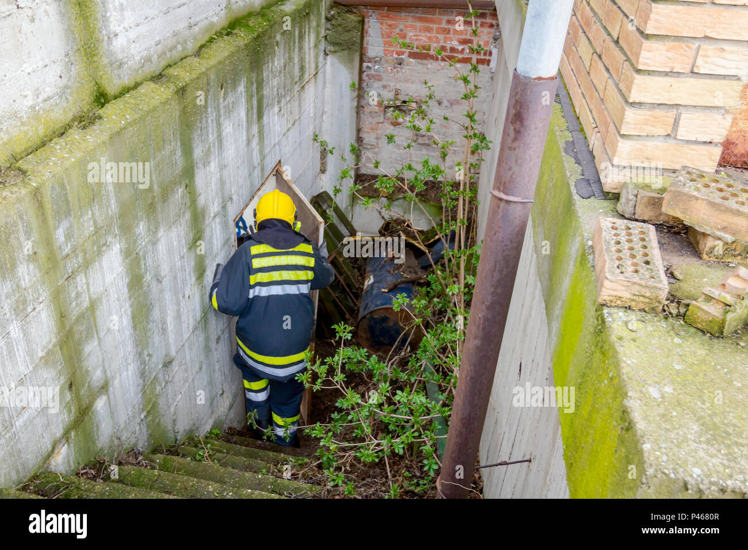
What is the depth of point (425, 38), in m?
6.87
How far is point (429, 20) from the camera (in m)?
6.76
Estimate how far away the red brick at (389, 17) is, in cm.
683.6
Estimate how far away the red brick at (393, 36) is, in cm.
693.0
